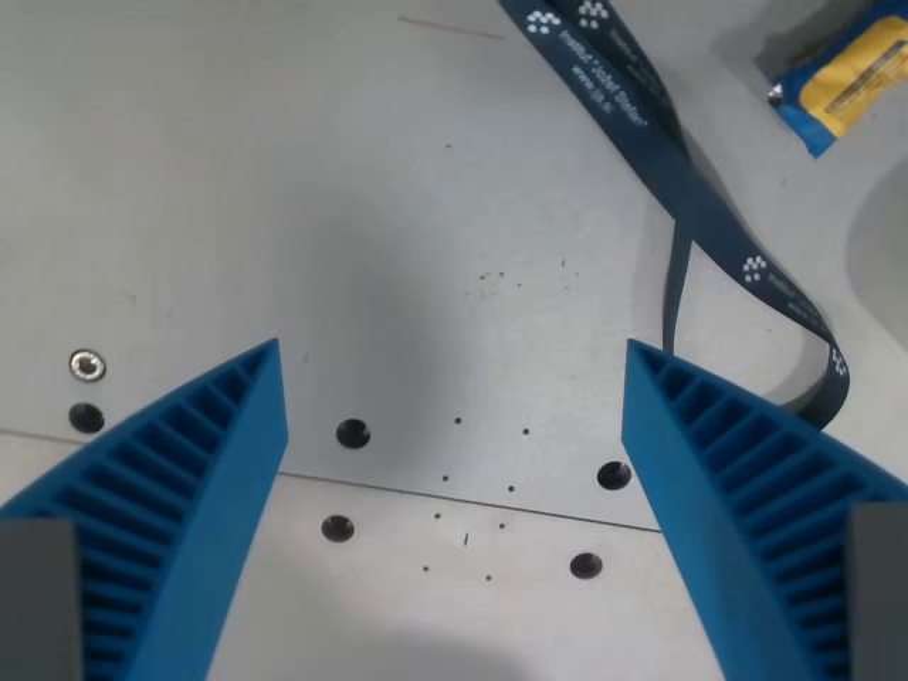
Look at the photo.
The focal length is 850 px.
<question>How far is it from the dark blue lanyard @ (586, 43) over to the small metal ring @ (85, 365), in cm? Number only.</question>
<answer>28.3</answer>
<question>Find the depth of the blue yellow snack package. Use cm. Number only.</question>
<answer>34.9</answer>
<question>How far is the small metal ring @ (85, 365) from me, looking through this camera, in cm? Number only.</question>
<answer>42.9</answer>
